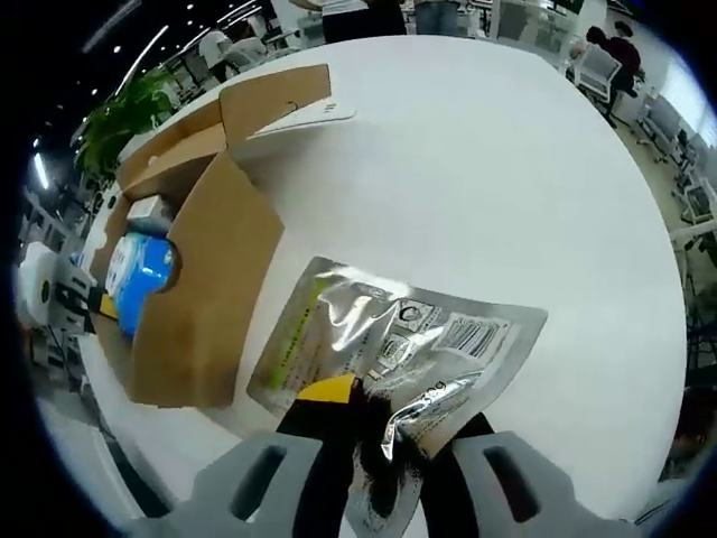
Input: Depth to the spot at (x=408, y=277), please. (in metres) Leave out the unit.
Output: 0.15
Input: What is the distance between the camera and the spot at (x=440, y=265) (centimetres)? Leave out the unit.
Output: 15
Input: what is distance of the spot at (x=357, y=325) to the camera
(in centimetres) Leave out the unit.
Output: 14
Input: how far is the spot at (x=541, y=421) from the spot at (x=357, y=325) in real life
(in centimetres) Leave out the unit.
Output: 14
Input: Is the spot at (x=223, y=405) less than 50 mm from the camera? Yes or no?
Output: No.
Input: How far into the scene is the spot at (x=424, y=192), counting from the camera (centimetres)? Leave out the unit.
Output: 18
